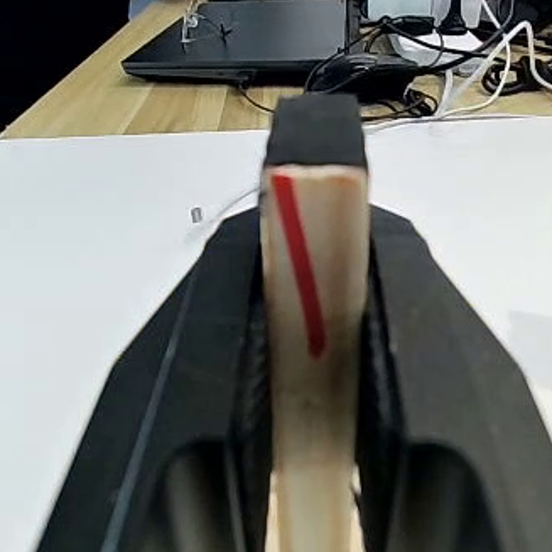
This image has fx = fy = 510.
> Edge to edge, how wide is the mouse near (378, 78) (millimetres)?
about 49 millimetres
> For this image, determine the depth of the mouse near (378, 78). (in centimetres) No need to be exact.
about 48 centimetres
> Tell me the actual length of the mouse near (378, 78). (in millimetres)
about 100 millimetres
